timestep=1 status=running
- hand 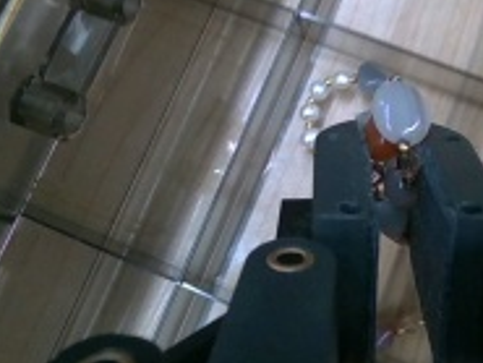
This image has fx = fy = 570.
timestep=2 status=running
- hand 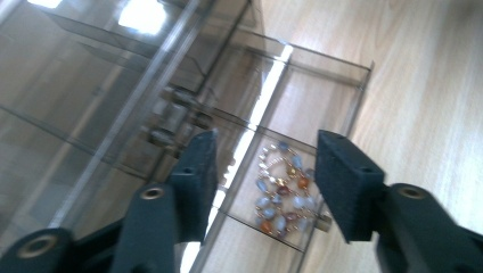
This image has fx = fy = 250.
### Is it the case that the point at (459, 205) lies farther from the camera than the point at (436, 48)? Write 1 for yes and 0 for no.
0

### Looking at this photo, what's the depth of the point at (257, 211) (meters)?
0.195 meters.

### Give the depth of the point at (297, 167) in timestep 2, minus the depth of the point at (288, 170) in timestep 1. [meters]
0.045 meters.

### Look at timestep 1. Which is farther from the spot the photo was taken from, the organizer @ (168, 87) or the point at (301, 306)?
The organizer @ (168, 87).

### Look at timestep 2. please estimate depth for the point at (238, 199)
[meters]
0.200 meters.

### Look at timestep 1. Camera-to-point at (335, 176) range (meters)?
0.089 meters.

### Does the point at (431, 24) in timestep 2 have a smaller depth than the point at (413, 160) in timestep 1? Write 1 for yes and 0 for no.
0

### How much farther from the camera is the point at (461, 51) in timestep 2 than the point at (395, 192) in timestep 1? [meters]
0.114 meters.

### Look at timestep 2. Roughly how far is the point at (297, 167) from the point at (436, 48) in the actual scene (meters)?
0.165 meters.

